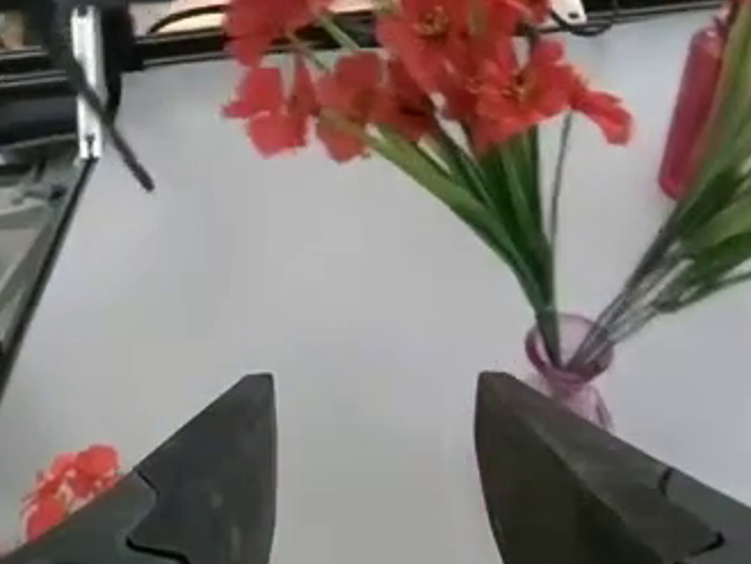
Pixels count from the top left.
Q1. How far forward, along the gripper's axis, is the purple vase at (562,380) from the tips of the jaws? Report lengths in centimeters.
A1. 21.2 centimeters

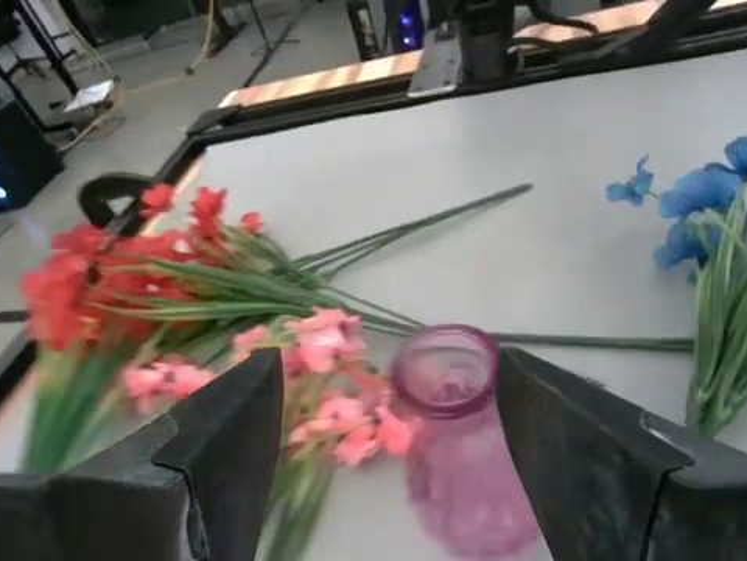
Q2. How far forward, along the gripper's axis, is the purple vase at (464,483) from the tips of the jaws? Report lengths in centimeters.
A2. 5.4 centimeters

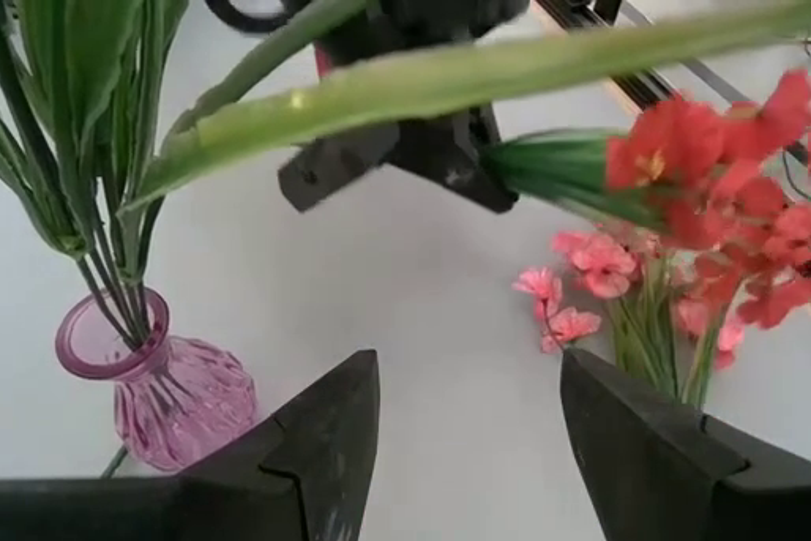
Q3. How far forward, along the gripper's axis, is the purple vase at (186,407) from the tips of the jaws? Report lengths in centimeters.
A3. 8.4 centimeters

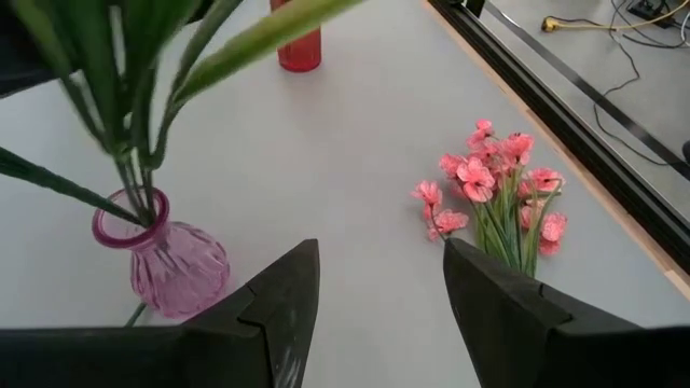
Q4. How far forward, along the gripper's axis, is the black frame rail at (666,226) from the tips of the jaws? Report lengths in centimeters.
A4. 17.3 centimeters

